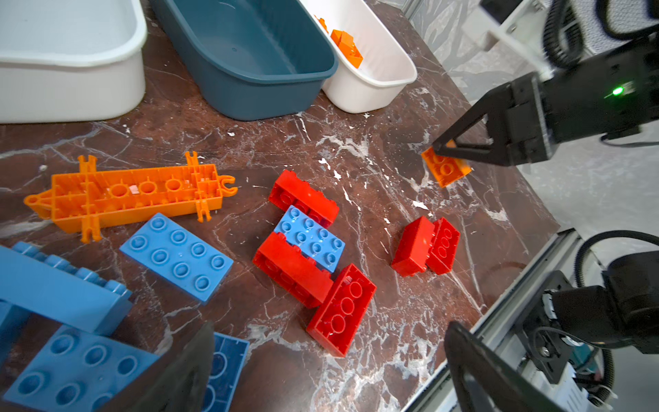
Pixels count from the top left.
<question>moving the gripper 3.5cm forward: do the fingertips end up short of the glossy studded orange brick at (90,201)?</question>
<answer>Yep</answer>
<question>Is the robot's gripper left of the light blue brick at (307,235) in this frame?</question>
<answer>Nope</answer>
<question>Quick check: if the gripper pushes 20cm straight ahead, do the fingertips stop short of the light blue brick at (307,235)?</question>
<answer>Nope</answer>
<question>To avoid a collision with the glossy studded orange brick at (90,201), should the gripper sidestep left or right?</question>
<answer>Right</answer>
